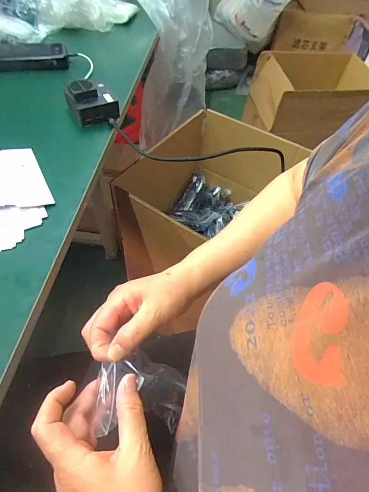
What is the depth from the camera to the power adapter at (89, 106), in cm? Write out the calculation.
Edges: (67, 103), (118, 103)
Actual size parallel to the image plane: about 8.8 cm
Apparent size = 118 - 67 = 51 px
Focal length: about 300 px
Distance from the camera = focal length * actual size / apparent size = 300 * 8.8 / 51 = 51.8 cm
